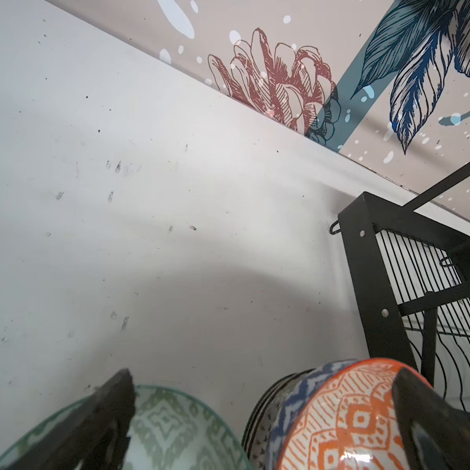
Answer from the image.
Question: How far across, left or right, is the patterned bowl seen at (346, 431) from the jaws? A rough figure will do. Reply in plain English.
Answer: Should be 4cm right.

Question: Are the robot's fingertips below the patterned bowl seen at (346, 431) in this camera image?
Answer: No.

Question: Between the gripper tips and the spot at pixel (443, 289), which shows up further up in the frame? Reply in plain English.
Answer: The spot at pixel (443, 289) is further up in the frame.

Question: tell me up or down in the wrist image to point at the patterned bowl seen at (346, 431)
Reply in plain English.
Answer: Shift down, then it points at the patterned bowl seen at (346, 431).

